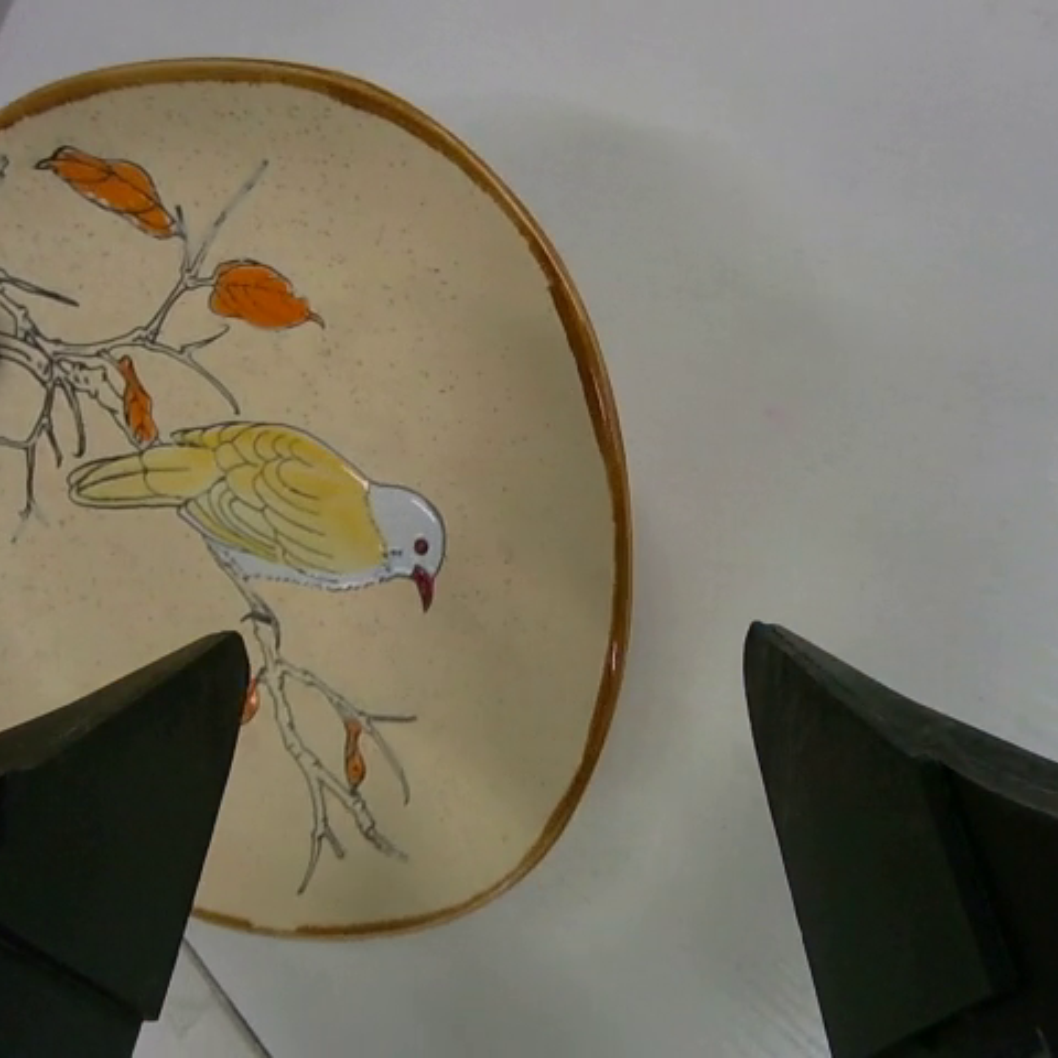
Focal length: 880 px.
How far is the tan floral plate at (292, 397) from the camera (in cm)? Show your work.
True span: about 19.5 cm
Edges: (246, 62), (246, 926)
Span in pixels = 926 - 62 = 864 px
Distance from the camera = focal length * true span / span in pixels = 880 * 19.5 / 864 = 19.9 cm
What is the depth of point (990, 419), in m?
0.21
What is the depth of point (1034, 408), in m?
0.21
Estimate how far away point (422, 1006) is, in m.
0.27
